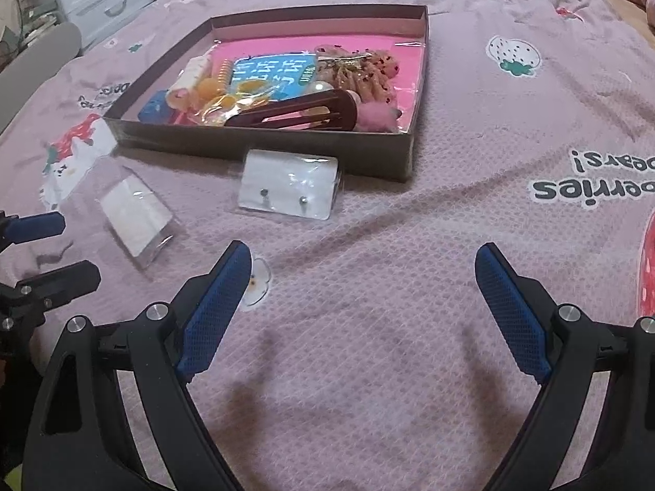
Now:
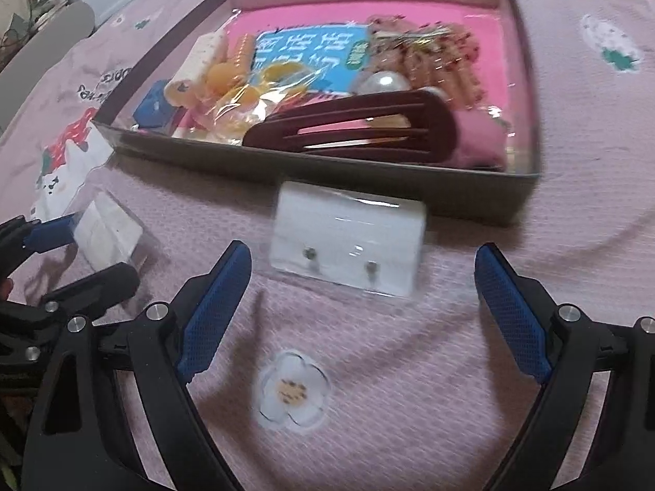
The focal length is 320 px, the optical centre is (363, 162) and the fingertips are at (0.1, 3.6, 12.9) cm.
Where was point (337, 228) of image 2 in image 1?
[282, 177]
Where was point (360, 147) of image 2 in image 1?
[301, 128]
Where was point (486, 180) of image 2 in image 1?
[377, 141]
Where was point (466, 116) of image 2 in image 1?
[368, 105]
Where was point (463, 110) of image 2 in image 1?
[369, 103]
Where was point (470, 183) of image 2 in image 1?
[367, 146]
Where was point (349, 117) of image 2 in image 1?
[294, 109]
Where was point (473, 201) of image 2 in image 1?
[371, 158]
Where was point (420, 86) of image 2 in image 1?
[344, 91]
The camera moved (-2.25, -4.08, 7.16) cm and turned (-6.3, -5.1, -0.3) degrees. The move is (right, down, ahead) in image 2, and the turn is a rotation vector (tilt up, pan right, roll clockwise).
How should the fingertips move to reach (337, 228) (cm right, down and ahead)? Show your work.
Same point in image 1: (282, 177)
Lens distortion: small
Corrected for the turn = (282, 177) rotated by (6.3, 5.1, 0.3) degrees = (312, 141)
Disparity in y = 141 − 228 = -87 px
Pixels from centre = 141 − 162 = -21 px
Depth = (focal length × move down − pixels from centre × move ahead) / disparity = (320 × (-4.08) − (-21) × 7.16) / (-87) = (-1305.6 − (-150.36)) / (-87) = -1155.24 / (-87) = 13.3 cm
Right of the camera = (x − centre x) × depth / focal length = (337 − 363) × 13.3 / 320 = -1.1 cm
Down from the camera = (y − centre y) × depth / focal length = (228 − 162) × 13.3 / 320 = 2.7 cm
From the fingertips = (right, down, depth) − fingertips = (-1.1, 2.7, 13.3) − (0.1, 3.6, 12.9) = (-1.2, -0.9, 0.4) cm
If I closed now, would that point be between the fingertips? maybe
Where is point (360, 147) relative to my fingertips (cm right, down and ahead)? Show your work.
Same point in image 1: (301, 128)
Lens distortion: small
Corrected for the turn = (301, 128) rotated by (6.3, 5.1, 0.3) degrees = (330, 92)
Disparity in y = 92 − 147 = -55 px
Pixels from centre = 92 − 162 = -70 px
Depth = (focal length × move down − pixels from centre × move ahead) / disparity = (320 × (-4.08) − (-70) × 7.16) / (-55) = (-1305.6 − (-501.2)) / (-55) = -804.4 / (-55) = 14.6 cm
Right of the camera = (x − centre x) × depth / focal length = (360 − 363) × 14.6 / 320 = -0.1 cm
Down from the camera = (y − centre y) × depth / focal length = (147 − 162) × 14.6 / 320 = -0.7 cm
From the fingertips = (right, down, depth) − fingertips = (-0.1, -0.7, 14.6) − (0.1, 3.6, 12.9) = (-0.2, -4.3, 1.7) cm
If I closed now, would that point be between the fingertips? no
